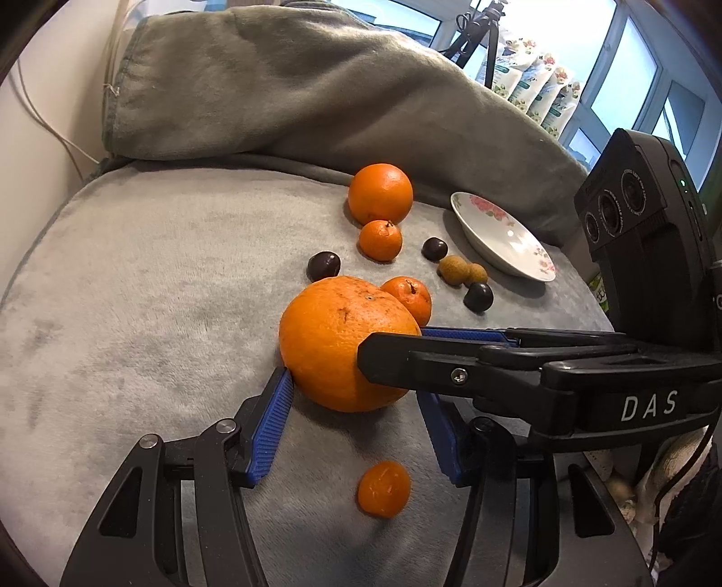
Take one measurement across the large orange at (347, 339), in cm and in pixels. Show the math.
Actual span ≈ 6.0 cm
Edges: (331, 408), (361, 280)
Apparent span = √((361 - 331)² + (408 - 280)²) = 131 px
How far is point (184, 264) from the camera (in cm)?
16.4
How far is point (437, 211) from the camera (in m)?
0.347
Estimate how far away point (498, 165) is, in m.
0.330
